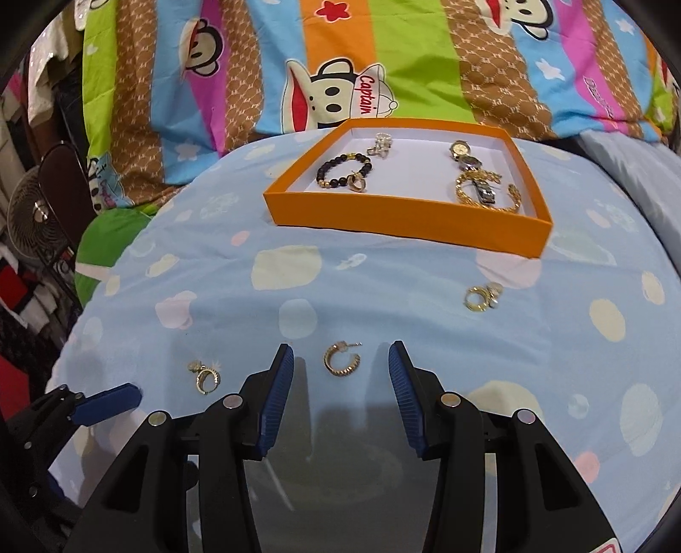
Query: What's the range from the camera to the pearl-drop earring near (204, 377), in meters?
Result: It's 0.135m away.
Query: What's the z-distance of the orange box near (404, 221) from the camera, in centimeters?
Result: 16.5cm or so.
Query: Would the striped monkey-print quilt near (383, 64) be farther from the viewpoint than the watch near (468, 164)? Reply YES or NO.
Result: YES
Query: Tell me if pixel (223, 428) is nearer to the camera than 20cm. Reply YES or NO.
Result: YES
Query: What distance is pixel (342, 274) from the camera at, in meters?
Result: 0.165m.
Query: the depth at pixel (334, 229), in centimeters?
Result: Looks like 19.4cm.
